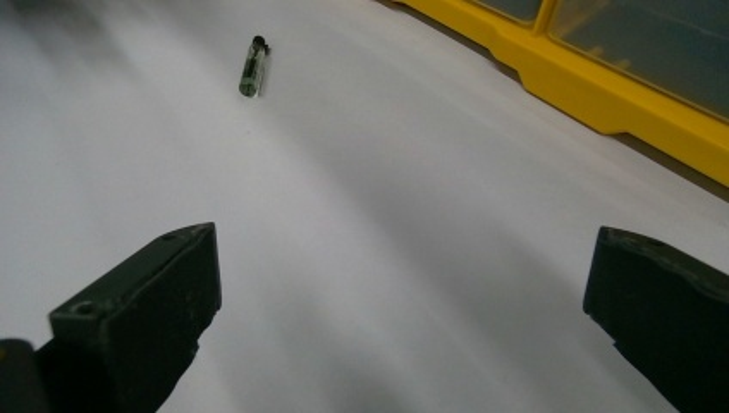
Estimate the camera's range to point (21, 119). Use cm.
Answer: 21.6 cm.
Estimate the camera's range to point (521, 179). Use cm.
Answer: 17.7 cm.
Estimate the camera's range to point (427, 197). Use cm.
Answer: 17.3 cm.
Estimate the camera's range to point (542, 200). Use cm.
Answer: 17.0 cm.
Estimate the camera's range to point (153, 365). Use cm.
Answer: 6.3 cm.
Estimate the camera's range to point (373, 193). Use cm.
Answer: 17.5 cm.
